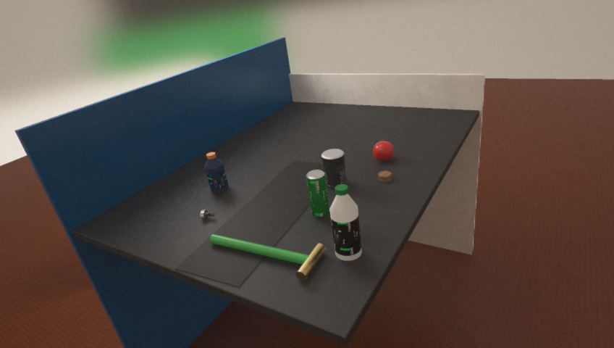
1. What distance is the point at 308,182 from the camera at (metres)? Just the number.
1.10
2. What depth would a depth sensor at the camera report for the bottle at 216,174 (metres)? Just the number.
1.34
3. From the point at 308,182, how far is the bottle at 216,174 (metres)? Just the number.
0.40
